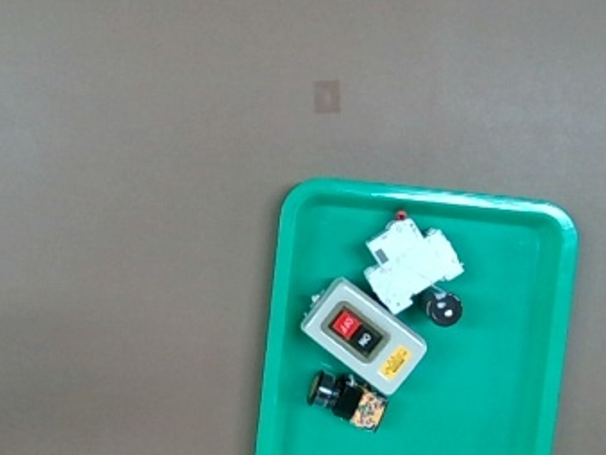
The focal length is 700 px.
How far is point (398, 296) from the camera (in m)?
0.61
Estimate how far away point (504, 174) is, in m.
0.63
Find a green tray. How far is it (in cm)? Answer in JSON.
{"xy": [470, 423], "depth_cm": 64.6}
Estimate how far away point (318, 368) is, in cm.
64.0
